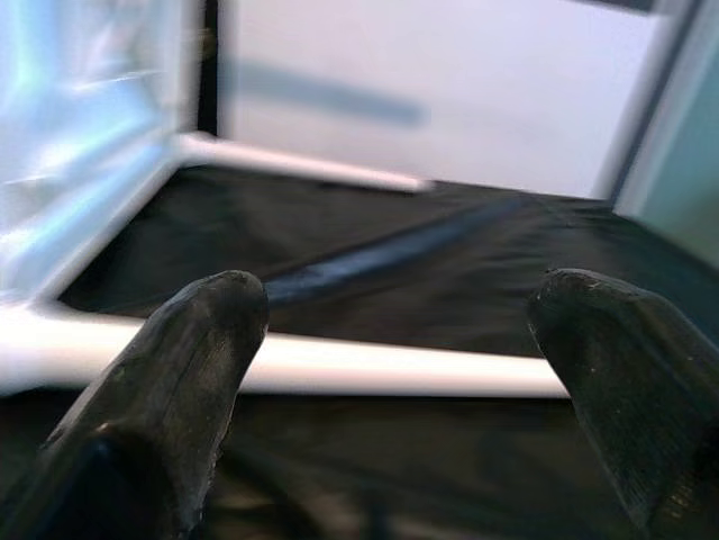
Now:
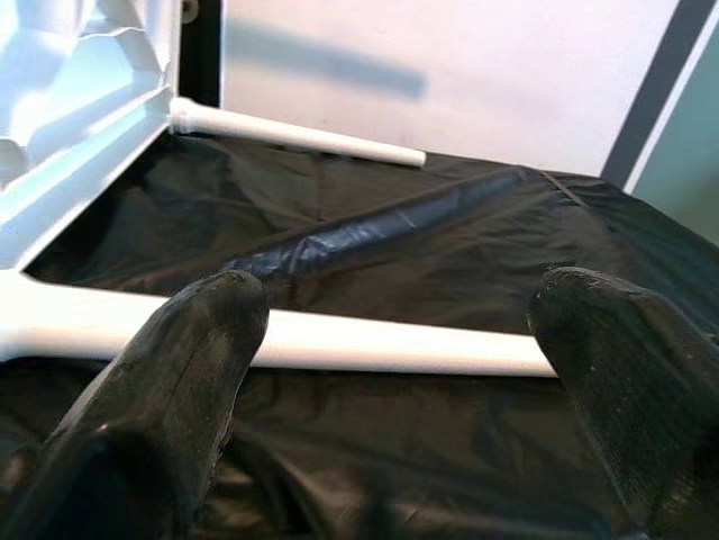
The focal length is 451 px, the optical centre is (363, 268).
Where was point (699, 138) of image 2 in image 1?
[695, 159]
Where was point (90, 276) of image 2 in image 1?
[104, 307]
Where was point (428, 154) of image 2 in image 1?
[427, 182]
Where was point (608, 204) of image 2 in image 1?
[606, 226]
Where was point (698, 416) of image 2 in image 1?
on the gripper
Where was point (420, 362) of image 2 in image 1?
[421, 386]
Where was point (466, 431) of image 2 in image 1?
[467, 452]
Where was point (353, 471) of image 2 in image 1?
[356, 493]
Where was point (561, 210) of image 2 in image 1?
[560, 233]
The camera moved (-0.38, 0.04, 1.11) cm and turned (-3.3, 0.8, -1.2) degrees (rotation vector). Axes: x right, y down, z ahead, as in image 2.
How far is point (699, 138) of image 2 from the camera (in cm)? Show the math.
In image 1: (695, 159)
Lens distortion: small
Without the rotation = (695, 159) rotated by (3.3, -0.8, 1.2) degrees = (693, 139)
Parallax in x = 693 − 699 = -6 px, too small to triangulate
Depth ≈ 92.1 cm
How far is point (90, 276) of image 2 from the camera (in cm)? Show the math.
In image 1: (104, 307)
Lens distortion: small
Without the rotation = (104, 307) rotated by (3.3, -0.8, 1.2) degrees = (96, 276)
Parallax in x = 96 − 90 = 6 px, too small to triangulate
Depth ≈ 29.4 cm
